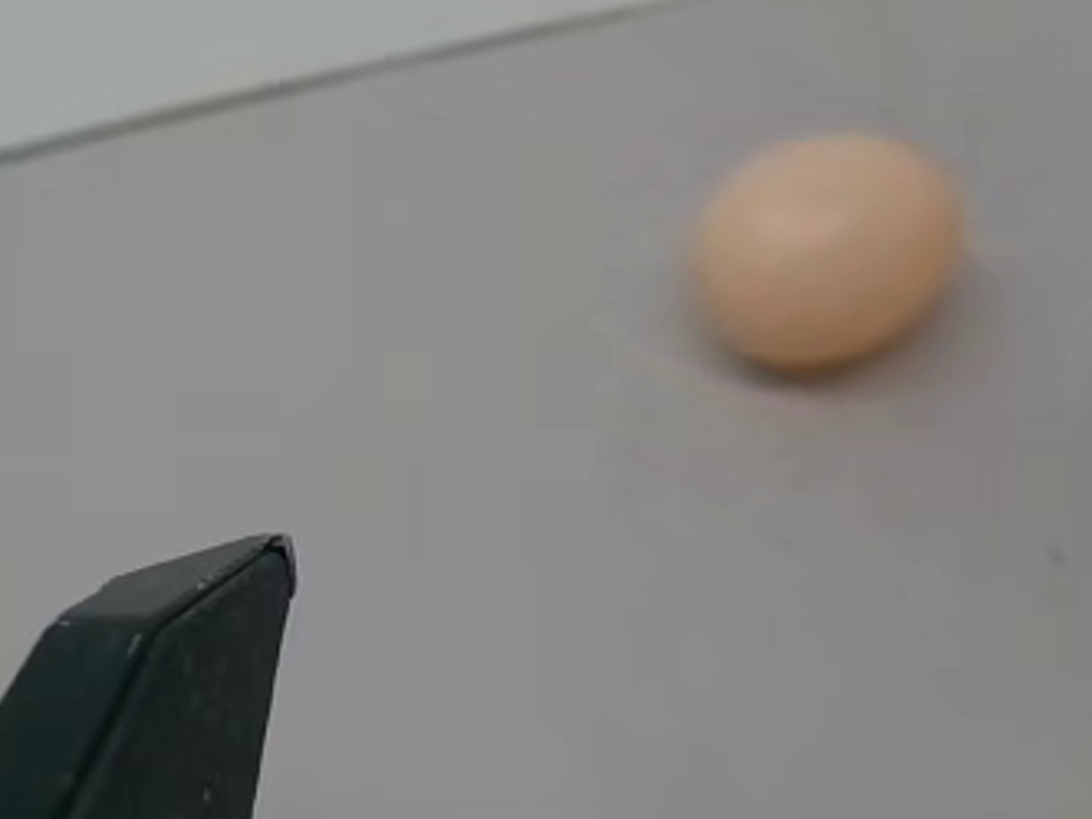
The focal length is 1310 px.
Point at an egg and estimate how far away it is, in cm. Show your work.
Location: (833, 248)
Edge pixels: (692, 253), (962, 253)
Size in pixels = 962 − 692 = 270 px
Actual size ≈ 4.4 cm
Depth = focal length × actual size ÷ size in pixels = 1310 × 4.4 ÷ 270 = 21.3 cm
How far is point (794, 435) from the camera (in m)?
0.22
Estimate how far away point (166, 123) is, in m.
0.28
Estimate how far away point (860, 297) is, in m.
0.21
